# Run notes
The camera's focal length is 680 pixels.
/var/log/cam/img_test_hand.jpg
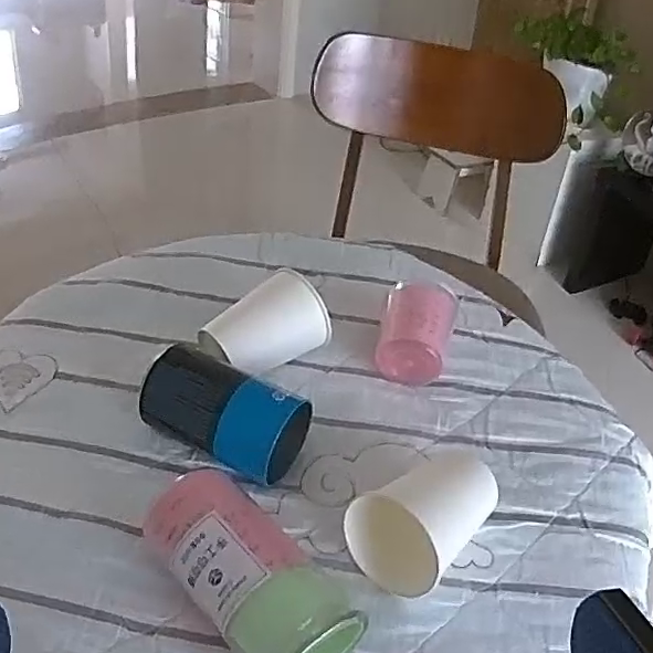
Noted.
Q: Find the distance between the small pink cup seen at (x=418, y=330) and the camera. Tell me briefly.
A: Somewhere near 52.1 cm.
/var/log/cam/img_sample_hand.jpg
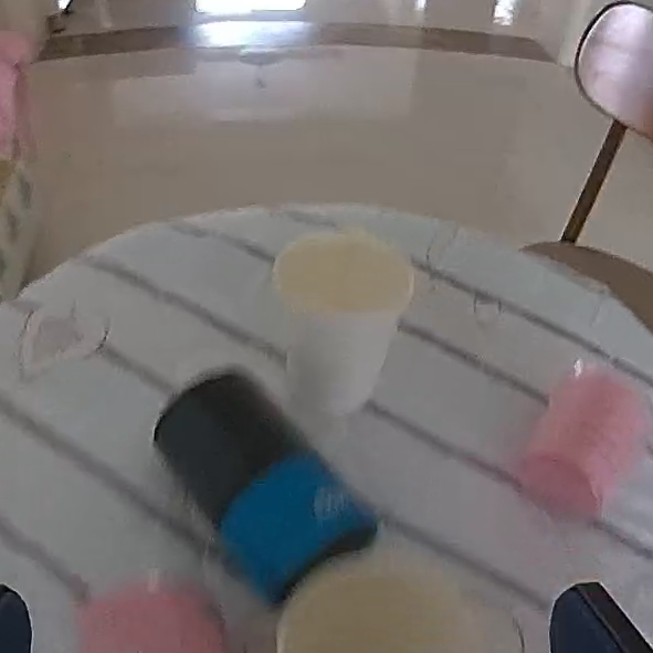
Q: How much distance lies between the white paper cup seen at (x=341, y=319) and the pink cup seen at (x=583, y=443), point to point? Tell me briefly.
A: About 14.0 cm.
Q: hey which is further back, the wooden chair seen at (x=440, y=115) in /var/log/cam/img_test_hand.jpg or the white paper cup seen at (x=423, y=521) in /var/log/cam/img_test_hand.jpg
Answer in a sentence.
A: The wooden chair is more distant.
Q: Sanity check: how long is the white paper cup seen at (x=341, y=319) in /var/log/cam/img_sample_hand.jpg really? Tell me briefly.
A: Roughly 10.0 cm.
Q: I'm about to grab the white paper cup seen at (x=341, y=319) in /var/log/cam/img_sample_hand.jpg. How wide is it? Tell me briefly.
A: 6.4 cm wide.
